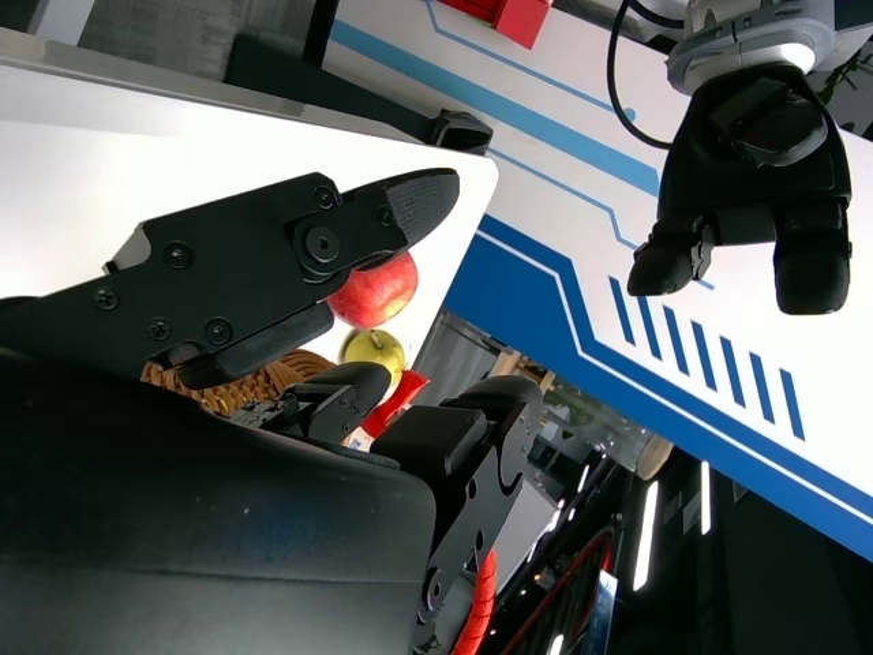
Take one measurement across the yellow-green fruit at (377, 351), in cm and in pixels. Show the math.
True size ≈ 6.1 cm
Edge pixels: (351, 339), (404, 365)
Apparent size = √((404 - 351)² + (365 - 339)²) = 59 px
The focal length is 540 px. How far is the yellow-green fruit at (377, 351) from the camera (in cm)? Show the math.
Distance = focal length · true size / apparent size = 540 · 6.1 / 59 = 55.8 cm
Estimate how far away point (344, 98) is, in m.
1.01
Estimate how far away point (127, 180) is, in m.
0.23
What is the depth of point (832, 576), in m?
2.44
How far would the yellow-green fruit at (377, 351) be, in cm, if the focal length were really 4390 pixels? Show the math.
Distance = focal length · true size / apparent size = 4390 · 6.1 / 59 = 453.9 cm
